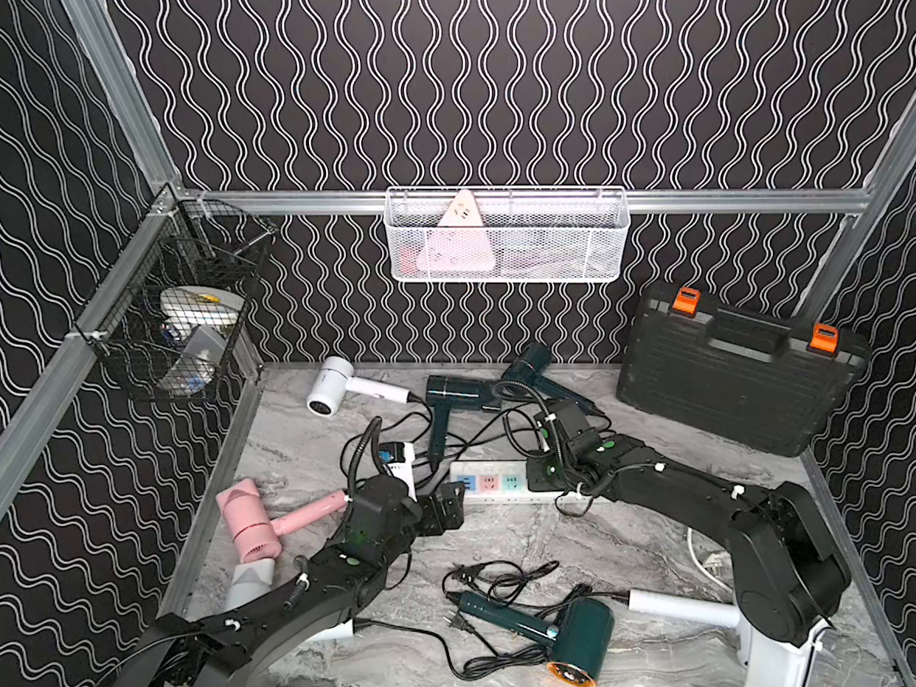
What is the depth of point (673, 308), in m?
0.945
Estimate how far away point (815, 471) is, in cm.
112.9
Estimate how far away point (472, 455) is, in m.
1.082
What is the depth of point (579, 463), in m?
0.696
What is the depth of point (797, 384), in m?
0.941
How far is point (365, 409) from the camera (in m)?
1.159
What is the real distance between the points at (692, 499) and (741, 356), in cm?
47.0
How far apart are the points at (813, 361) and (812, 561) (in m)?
0.483
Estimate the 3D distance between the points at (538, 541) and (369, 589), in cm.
39.2
